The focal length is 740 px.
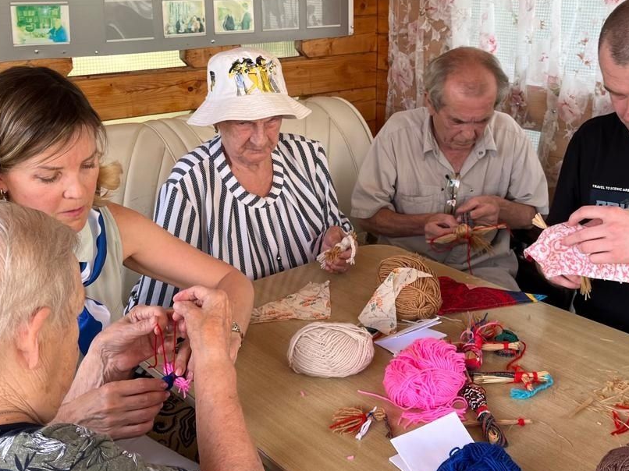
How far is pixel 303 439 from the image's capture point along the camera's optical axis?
54.5 inches

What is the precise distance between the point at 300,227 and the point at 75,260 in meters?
1.32

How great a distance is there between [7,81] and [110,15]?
52.8 inches

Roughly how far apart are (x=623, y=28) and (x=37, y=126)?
1.37 meters

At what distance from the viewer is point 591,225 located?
1.66 metres

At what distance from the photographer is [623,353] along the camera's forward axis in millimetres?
1631

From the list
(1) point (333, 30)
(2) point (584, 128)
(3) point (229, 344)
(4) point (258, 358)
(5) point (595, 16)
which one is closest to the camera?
(3) point (229, 344)

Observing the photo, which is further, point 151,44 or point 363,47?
point 363,47

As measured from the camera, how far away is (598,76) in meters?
2.87

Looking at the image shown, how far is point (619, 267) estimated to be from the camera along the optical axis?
168 cm

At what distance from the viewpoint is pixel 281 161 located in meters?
2.37

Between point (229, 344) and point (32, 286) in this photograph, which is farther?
point (229, 344)

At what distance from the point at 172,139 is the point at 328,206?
76 centimetres

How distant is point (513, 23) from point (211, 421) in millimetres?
2487

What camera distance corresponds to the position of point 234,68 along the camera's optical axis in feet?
7.27

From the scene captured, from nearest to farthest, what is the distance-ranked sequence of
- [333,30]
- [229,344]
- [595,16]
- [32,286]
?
[32,286] < [229,344] < [595,16] < [333,30]

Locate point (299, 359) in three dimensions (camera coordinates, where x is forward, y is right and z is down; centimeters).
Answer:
(159, -3, 27)

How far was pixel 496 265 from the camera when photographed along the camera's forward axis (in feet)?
8.88

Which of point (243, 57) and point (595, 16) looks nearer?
point (243, 57)

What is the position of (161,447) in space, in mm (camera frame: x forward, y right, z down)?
(1489, -304, 422)

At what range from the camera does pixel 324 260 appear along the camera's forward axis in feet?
7.05

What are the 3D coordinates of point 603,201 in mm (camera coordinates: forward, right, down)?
(2036, 811, -95)

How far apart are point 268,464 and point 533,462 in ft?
1.54
